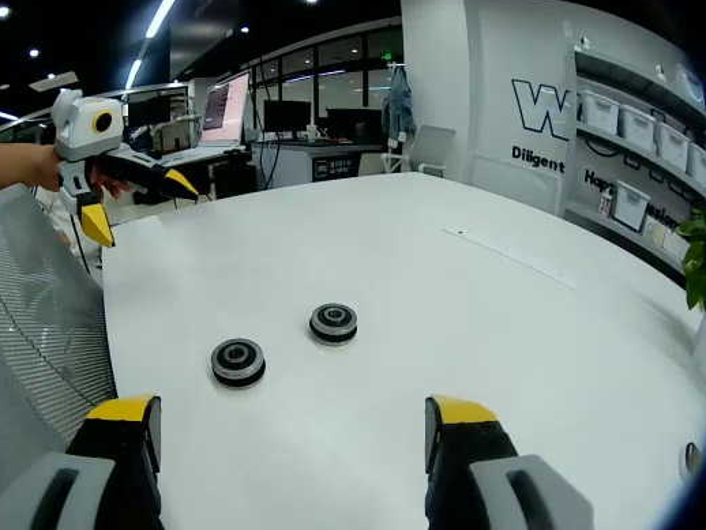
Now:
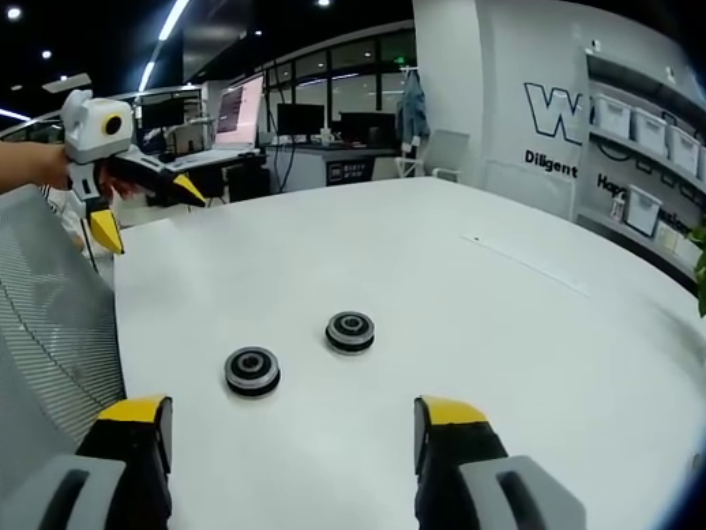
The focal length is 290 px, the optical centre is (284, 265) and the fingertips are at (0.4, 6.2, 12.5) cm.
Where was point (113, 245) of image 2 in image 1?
[104, 238]
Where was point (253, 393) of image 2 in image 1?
[239, 383]
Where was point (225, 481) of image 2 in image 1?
[213, 472]
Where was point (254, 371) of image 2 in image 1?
[239, 362]
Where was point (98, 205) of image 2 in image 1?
[90, 199]
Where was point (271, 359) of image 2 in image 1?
[256, 349]
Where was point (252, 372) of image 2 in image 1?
[238, 363]
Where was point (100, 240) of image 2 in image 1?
[90, 234]
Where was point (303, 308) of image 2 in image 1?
[288, 302]
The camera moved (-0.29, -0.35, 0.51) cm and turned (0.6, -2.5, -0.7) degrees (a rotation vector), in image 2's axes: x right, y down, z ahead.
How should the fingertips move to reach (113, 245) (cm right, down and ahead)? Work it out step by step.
In image 1: (104, 238)
Lens distortion: too large to triangulate
Depth by eye: about 23.5 cm
Right of the camera: about -15.8 cm
Down from the camera: about -1.8 cm
From the fingertips = (right, down, depth) - fingertips = (-15.8, -1.8, 23.5) - (0.4, 6.2, 12.5) = (-16.2, -8.0, 11.0) cm
Between the fingers? no
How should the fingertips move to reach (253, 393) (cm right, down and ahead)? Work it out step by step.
In image 1: (239, 383)
Lens distortion: small
Without the rotation = (239, 383) rotated by (-0.6, 2.5, 0.7) degrees = (250, 385)
Parallax in y = 385 - 393 = -8 px, too small to triangulate
Depth by eye: about 19.8 cm
Right of the camera: about -2.2 cm
Down from the camera: about 9.4 cm
From the fingertips = (right, down, depth) - fingertips = (-2.2, 9.4, 19.8) - (0.4, 6.2, 12.5) = (-2.6, 3.2, 7.3) cm
Between the fingers? no
